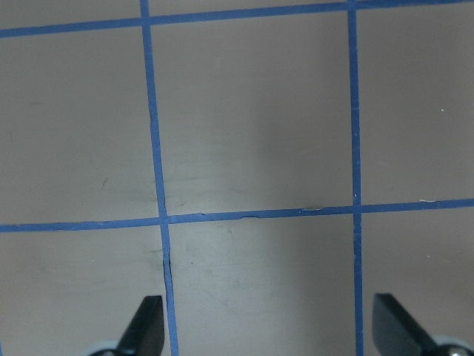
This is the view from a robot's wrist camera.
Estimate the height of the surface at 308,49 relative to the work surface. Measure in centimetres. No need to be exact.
It's 0 cm up.
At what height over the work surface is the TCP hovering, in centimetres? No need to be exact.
The drop is 27 cm.
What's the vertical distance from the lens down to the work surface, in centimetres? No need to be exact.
It's 42 cm up.
